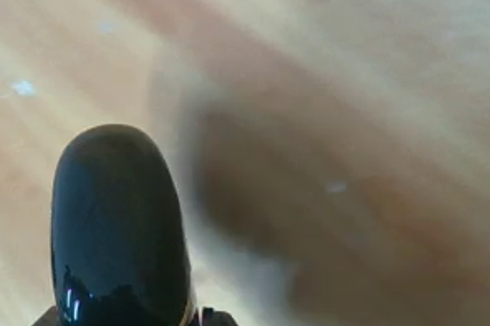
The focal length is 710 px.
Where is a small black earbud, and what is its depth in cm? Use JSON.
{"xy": [123, 295], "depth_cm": 11.0}
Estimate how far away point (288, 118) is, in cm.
12.2
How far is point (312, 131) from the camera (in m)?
0.12
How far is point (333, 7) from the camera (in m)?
0.10
